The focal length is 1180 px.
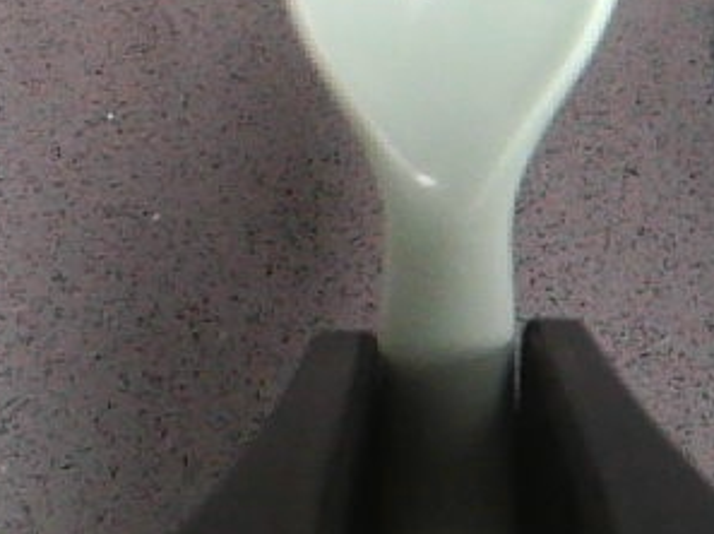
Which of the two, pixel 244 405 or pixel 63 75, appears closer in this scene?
pixel 244 405

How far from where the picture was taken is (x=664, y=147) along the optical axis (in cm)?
46.3

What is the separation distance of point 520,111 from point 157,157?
33.7 centimetres

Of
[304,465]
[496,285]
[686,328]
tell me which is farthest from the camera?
[686,328]

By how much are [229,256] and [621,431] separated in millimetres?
345

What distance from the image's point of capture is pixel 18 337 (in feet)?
1.37

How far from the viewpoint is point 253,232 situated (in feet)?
1.44

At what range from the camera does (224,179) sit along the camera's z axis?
17.65 inches

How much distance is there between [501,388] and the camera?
0.339 ft

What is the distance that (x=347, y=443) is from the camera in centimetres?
9.5

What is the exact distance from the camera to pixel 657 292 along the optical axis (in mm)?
435

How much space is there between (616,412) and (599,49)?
40.9 cm

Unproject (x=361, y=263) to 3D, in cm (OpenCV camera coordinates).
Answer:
(0.2, -0.1, 43.5)

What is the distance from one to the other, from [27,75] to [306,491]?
1.341 feet

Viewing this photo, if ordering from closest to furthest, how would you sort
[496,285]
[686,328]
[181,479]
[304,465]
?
[304,465] → [496,285] → [181,479] → [686,328]

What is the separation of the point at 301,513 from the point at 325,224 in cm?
35.8

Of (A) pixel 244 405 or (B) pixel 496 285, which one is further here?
(A) pixel 244 405

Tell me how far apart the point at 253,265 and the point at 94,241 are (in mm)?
57

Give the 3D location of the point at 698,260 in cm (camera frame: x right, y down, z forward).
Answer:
(12.8, -0.2, 44.1)

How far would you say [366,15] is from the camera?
13.5cm

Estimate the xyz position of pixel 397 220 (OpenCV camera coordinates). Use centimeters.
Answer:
(0.4, -0.5, 12.8)

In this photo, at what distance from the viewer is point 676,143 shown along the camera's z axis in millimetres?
464

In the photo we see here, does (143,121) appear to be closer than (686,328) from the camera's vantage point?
No
